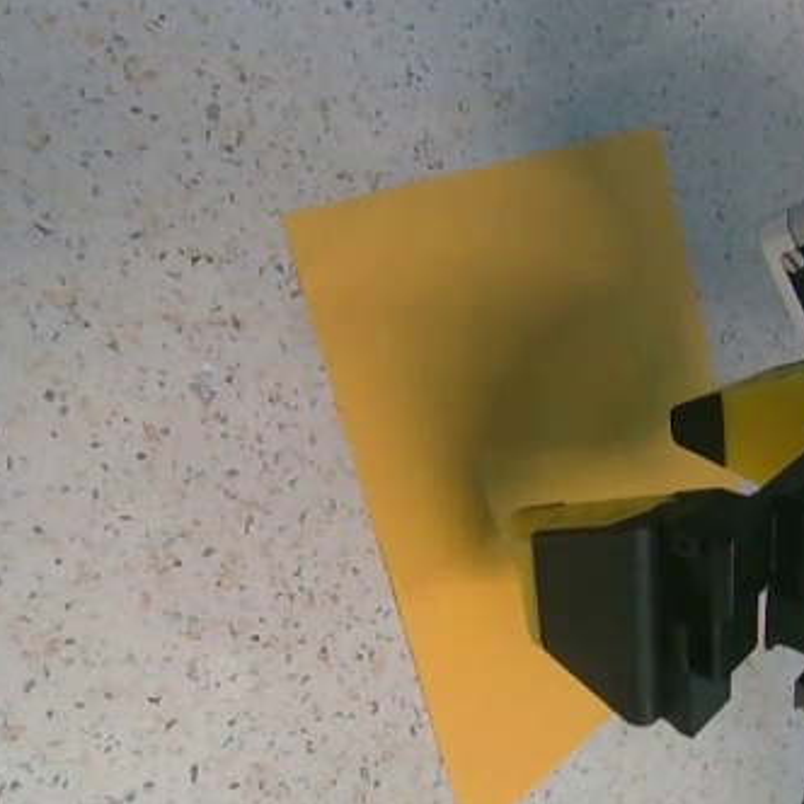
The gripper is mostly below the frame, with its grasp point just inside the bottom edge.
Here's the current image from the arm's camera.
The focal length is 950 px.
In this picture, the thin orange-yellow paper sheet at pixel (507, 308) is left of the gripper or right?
Right.
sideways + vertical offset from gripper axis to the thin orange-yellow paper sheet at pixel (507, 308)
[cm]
5.1 centimetres right, 3.0 centimetres down.
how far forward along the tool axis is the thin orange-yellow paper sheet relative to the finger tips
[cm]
23.1 centimetres.
